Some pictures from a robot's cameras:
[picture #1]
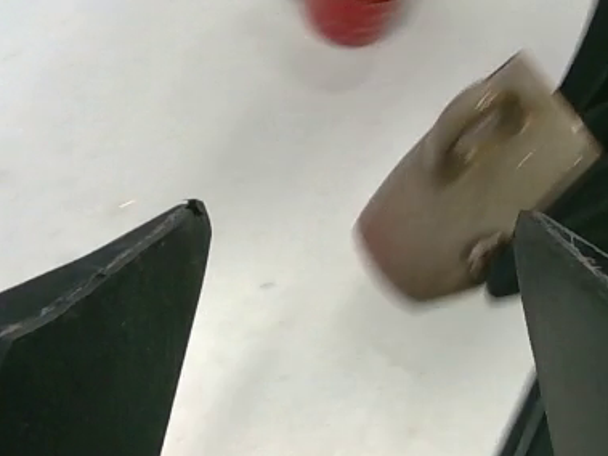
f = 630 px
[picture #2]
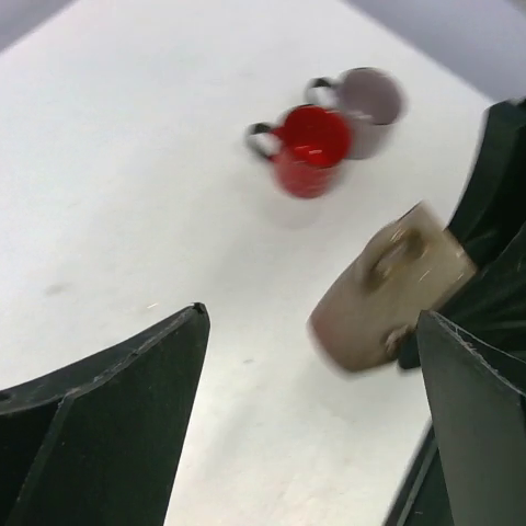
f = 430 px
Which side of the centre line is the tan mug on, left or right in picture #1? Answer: right
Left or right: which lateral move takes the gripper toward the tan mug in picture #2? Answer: right
